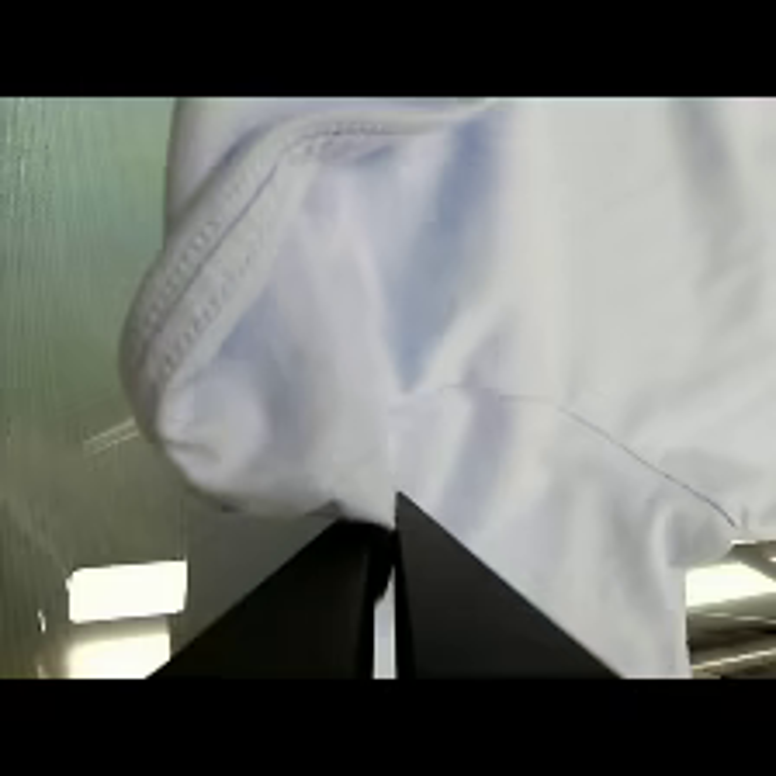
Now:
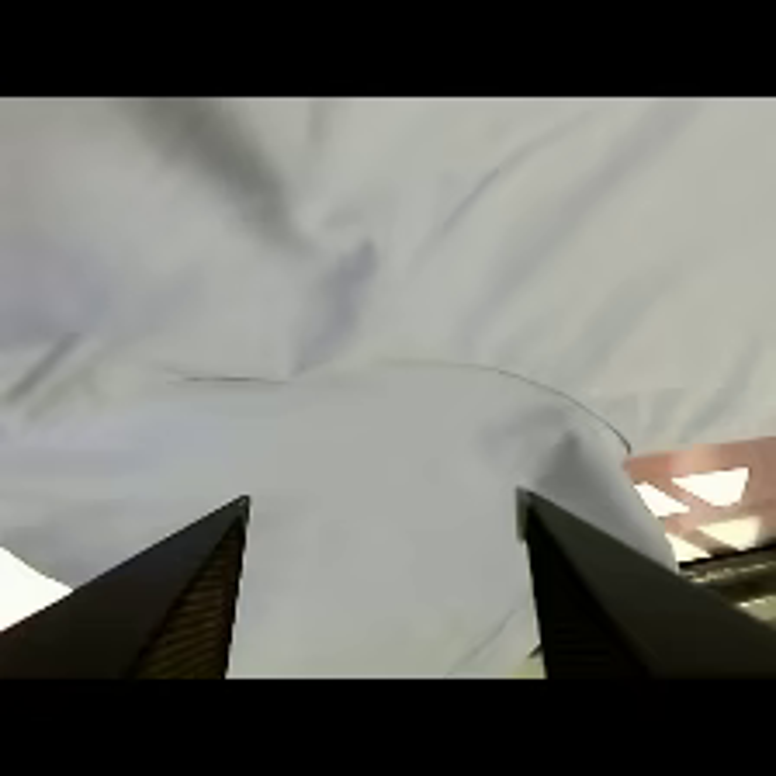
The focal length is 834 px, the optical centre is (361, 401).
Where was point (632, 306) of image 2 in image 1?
out of view
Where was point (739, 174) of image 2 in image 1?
out of view
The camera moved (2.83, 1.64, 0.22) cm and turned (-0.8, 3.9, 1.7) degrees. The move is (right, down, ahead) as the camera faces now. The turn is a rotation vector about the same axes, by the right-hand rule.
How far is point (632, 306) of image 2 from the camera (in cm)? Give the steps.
In image 1: out of view, so can't triangulate
Estimated depth ~ 26.8 cm
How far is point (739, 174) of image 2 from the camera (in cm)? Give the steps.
In image 1: out of view, so can't triangulate
Estimated depth ~ 26.8 cm
